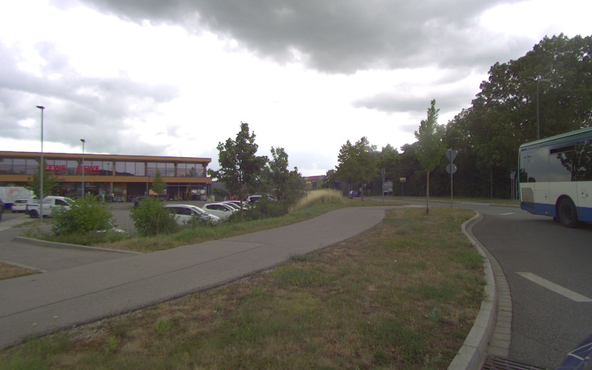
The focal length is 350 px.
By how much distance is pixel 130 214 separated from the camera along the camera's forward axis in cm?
1189

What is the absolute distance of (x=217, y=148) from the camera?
2095 centimetres

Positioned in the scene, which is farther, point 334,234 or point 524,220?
point 524,220

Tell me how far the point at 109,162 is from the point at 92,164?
273 centimetres

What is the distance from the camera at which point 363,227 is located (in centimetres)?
1098

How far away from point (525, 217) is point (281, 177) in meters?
22.5

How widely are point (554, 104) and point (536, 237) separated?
34.9m

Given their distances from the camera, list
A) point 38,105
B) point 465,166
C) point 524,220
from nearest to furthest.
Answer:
point 524,220 → point 38,105 → point 465,166

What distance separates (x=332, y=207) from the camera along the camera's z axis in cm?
2247

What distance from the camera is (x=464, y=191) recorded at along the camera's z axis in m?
47.7

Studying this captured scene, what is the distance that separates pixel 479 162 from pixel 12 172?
234 feet

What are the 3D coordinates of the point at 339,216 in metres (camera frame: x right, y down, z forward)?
(1.94, 1.34, 15.79)

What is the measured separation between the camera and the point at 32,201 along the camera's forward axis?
30.6m

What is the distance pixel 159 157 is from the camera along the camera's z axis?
65.8 meters

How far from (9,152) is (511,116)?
72.5m

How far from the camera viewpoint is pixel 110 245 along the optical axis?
8445 millimetres

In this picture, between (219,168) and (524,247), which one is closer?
(524,247)

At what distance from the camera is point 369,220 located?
13.3m

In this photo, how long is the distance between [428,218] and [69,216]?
44.4 ft

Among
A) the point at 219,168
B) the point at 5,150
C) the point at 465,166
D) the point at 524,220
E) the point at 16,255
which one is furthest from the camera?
the point at 5,150

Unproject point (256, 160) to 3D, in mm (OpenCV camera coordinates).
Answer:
(-2169, -1293, 19172)

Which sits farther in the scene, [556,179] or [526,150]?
[526,150]

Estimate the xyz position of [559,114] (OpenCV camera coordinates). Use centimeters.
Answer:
(2722, -703, 3620)
